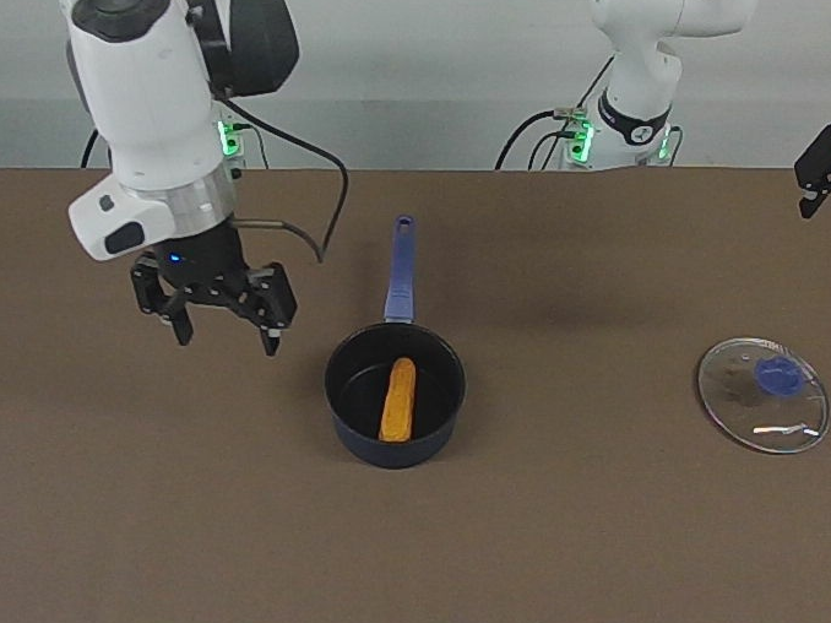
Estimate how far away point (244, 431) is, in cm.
96.4
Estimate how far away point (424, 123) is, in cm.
199.4
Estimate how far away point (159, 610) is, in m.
0.830
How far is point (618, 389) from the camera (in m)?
1.004
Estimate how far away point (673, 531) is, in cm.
89.0
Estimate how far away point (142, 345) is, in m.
1.038
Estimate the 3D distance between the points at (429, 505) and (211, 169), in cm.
50.6
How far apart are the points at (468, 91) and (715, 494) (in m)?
1.278
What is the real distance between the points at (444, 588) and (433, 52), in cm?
134.2
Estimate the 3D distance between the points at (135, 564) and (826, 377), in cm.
91.4
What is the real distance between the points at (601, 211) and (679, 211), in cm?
12.1
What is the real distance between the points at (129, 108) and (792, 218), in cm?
104.8
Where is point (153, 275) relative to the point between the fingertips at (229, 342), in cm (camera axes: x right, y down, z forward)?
-5.9, -6.5, -5.3
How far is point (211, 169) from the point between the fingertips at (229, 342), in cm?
22.0
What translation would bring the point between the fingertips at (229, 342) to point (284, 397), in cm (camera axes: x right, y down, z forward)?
2.2, 8.4, 23.7
